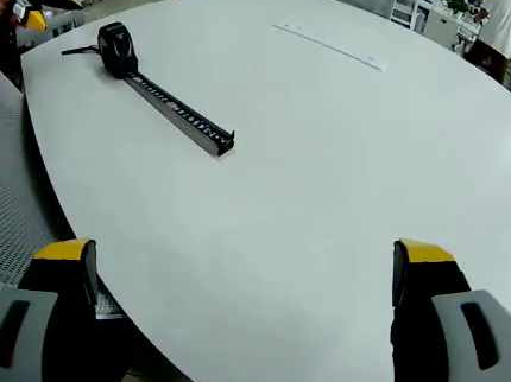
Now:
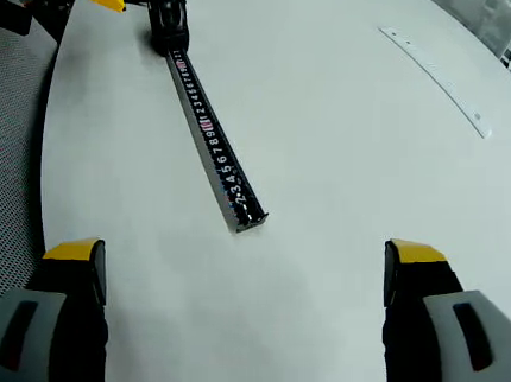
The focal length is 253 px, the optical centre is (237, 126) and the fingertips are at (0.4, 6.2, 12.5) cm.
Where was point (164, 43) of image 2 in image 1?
[119, 68]
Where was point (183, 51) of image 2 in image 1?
[135, 71]
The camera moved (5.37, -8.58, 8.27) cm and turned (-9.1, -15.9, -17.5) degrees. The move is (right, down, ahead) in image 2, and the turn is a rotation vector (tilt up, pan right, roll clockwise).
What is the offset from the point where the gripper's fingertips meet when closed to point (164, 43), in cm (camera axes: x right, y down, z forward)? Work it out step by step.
Match in image 1: (119, 68)
Lens distortion: too large to triangulate
Depth: about 30.1 cm
Right of the camera: about -9.3 cm
Down from the camera: about -10.6 cm
From the fingertips = (right, down, depth) - fingertips = (-9.3, -10.6, 30.1) - (0.4, 6.2, 12.5) = (-9.7, -16.8, 17.6) cm
Would the fingertips close on that exact spot? no
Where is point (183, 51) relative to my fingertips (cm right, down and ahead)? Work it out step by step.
Match in image 1: (135, 71)
Lens distortion: too large to triangulate
Depth: about 30.9 cm
Right of the camera: about -6.9 cm
Down from the camera: about -9.6 cm
From the fingertips = (right, down, depth) - fingertips = (-6.9, -9.6, 30.9) - (0.4, 6.2, 12.5) = (-7.3, -15.8, 18.4) cm
Would the fingertips close on that exact spot? no
